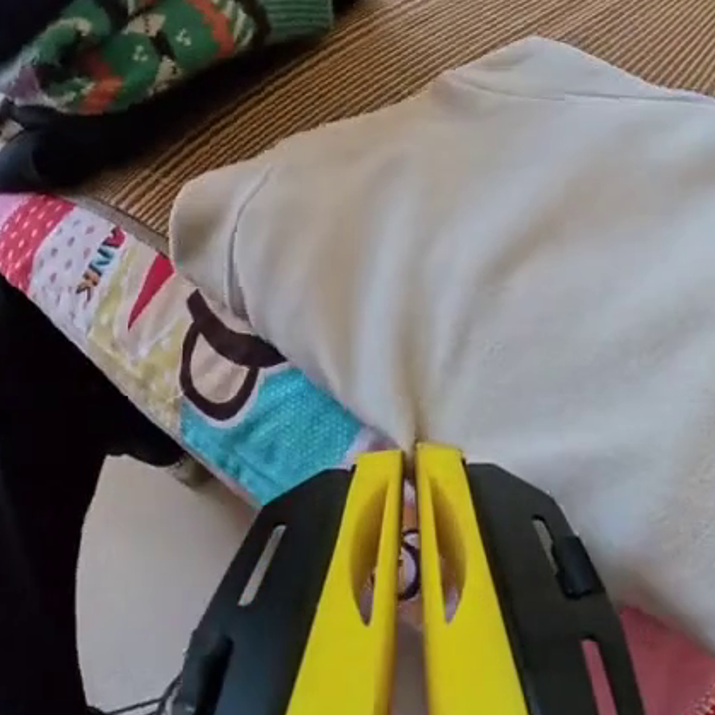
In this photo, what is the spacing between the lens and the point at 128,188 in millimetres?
376

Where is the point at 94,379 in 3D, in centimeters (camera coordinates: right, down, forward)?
(-24.5, 1.1, 41.4)

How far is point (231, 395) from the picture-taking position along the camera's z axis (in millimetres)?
278

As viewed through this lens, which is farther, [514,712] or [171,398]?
[171,398]

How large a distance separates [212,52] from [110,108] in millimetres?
94

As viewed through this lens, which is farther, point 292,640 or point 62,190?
point 62,190

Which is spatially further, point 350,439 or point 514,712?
point 350,439

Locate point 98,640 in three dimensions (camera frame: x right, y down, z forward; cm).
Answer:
(-54.8, 54.0, 77.9)

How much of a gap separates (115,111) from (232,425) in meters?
0.285

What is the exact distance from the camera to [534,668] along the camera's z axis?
0.057 m

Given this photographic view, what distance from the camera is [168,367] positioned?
0.302 metres

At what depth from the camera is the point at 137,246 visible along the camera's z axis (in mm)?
346

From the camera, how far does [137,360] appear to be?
0.315 m

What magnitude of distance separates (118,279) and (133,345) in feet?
0.202

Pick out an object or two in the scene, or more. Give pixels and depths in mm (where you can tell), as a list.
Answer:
- white long sleeve (589, 313)
- colourful quilt (263, 401): 269 mm

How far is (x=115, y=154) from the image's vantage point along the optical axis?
0.389 metres

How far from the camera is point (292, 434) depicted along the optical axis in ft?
0.844

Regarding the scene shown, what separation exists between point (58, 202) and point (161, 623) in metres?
0.758
